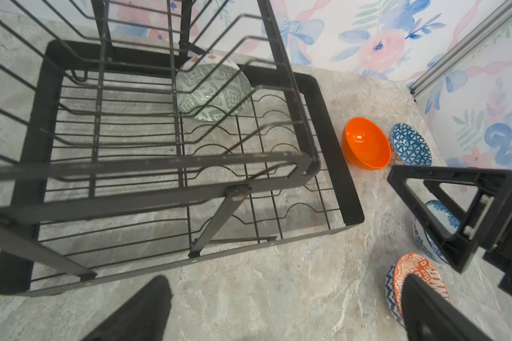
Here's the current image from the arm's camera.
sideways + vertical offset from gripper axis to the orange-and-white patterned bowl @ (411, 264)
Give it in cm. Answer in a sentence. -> The alignment correction needed for the orange-and-white patterned bowl @ (411, 264) in the gripper frame is 22.3 cm right and 26.4 cm down.
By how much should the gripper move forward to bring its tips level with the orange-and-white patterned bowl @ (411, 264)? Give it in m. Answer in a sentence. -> The fingertips would come level with the orange-and-white patterned bowl @ (411, 264) after a forward move of 0.226 m.
